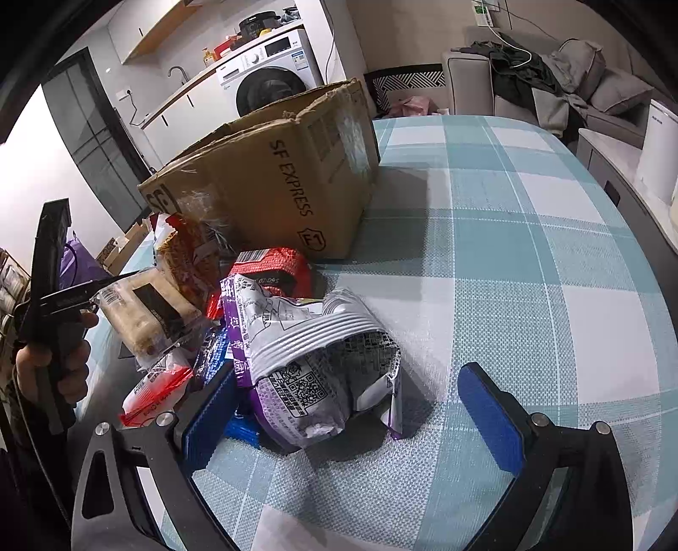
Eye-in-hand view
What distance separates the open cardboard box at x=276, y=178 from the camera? 0.145 m
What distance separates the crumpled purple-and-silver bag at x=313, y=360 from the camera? 0.101 m
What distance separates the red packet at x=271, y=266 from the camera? 0.168 m
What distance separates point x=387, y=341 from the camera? 0.110 m
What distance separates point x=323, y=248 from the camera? 0.190 m
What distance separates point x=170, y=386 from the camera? 0.118 m
